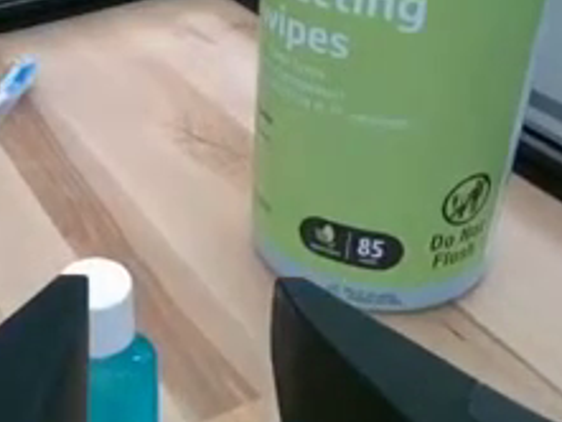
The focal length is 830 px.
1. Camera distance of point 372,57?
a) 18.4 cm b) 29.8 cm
b)
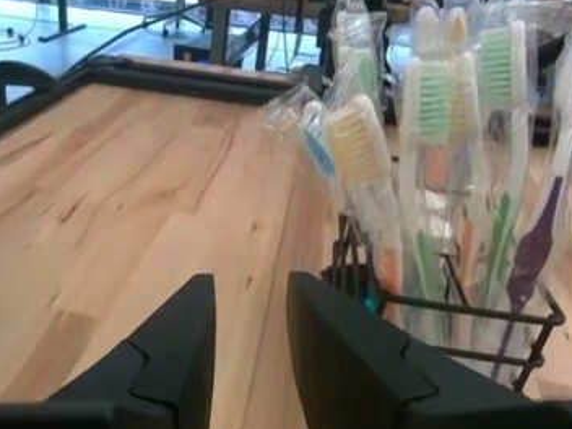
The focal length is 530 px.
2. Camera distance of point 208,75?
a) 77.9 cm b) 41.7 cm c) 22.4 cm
a)
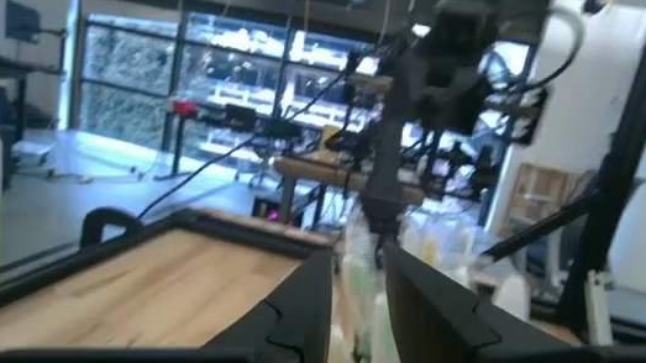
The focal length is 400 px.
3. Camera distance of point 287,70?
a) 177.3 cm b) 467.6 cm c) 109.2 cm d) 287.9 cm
b)
